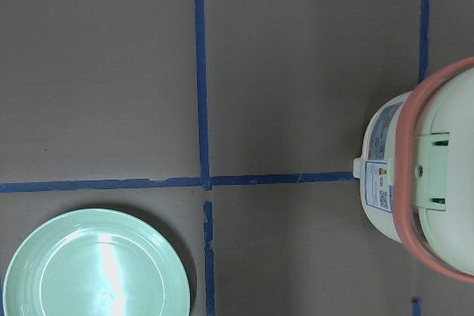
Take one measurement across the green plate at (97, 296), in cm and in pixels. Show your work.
Physical size: about 20.8 cm
Edge pixels: (2, 294), (190, 300)
Size in pixels = sqrt((190 - 2)^2 + (300 - 294)^2) = 188 px
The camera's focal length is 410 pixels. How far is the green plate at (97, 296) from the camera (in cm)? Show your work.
Depth = focal length * physical size / size in pixels = 410 * 20.8 / 188 = 45.4 cm
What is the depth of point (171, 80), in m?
0.448
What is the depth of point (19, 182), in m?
0.455
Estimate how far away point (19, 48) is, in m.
0.440
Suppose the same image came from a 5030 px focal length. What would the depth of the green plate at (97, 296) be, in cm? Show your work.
Depth = focal length * physical size / size in pixels = 5030 * 20.8 / 188 = 556.5 cm
